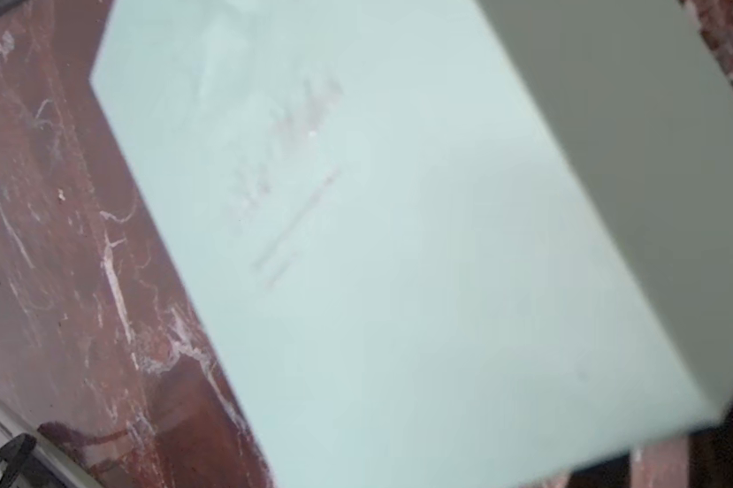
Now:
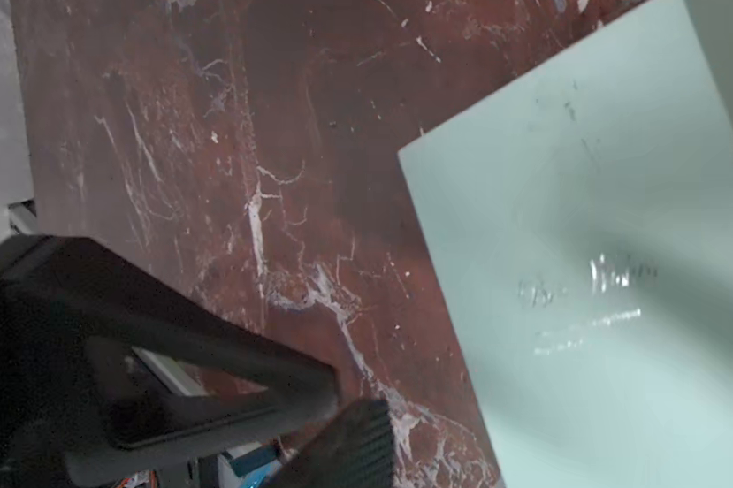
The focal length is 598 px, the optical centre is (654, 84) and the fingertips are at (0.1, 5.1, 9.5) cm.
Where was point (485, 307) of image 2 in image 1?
[200, 243]
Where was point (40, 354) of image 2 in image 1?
out of view
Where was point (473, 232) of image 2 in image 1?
[170, 139]
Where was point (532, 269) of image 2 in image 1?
[232, 160]
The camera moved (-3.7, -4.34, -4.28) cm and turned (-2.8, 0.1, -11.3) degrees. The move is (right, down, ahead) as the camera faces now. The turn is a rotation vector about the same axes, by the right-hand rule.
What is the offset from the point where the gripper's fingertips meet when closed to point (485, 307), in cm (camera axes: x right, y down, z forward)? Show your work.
Same point in image 1: (200, 243)
Lens distortion: small
With the camera's turn undone = (200, 243) rotated by (2.8, -0.1, 11.3) degrees = (183, 121)
Disparity in x = 183 - 485 = -302 px
Pixels from centre = 183 - 654 = -471 px
Depth = (focal length · move right - pixels from centre · move ahead) / disparity = (598 · (-3.7) - (-471) · (-4.28)) / (-302) = (-2212.6 - 2015.88) / (-302) = -4228.48 / (-302) = 14.0 cm
Right of the camera ≈ -4.0 cm
Down from the camera ≈ 4.9 cm
From the fingertips = (right, down, depth) - fingertips = (-4.0, 4.9, 14.0) - (0.1, 5.1, 9.5) = (-4.1, -0.2, 4.5) cm
Between the fingers? no
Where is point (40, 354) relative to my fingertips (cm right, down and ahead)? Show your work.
Same point in image 1: out of view, so can't triangulate
Depth ≈ 15.2 cm
Right of the camera ≈ -15.7 cm
Down from the camera ≈ 6.4 cm
From the fingertips = (right, down, depth) - fingertips = (-15.7, 6.4, 15.2) - (0.1, 5.1, 9.5) = (-15.8, 1.3, 5.7) cm
Between the fingers? no
